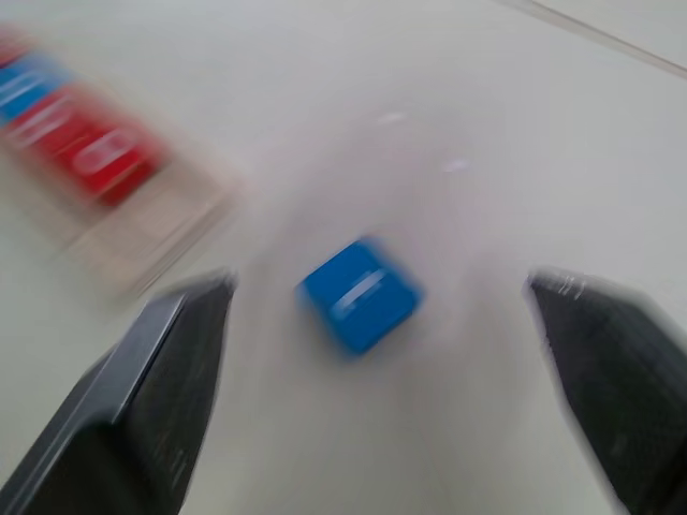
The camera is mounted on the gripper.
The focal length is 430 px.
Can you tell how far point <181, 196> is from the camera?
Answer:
17 centimetres
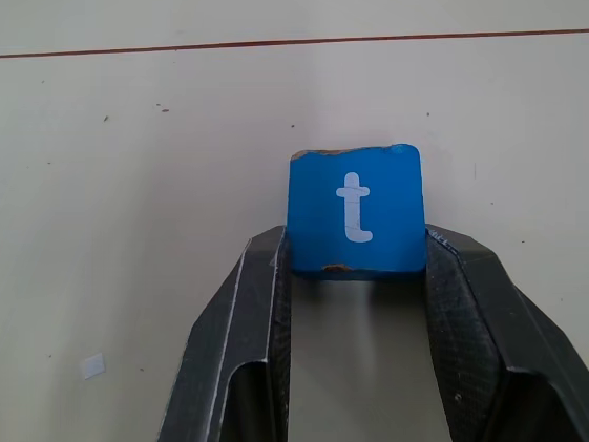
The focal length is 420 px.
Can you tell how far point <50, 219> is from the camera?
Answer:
12 centimetres
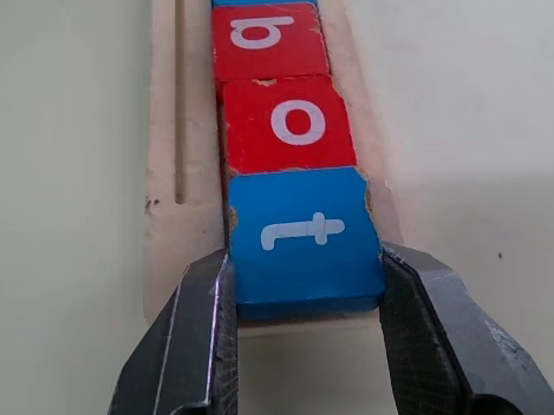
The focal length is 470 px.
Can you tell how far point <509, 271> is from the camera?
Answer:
12 centimetres
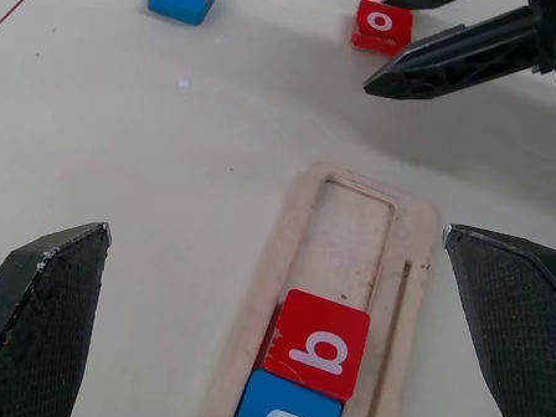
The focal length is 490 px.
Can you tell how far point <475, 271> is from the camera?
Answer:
9 centimetres
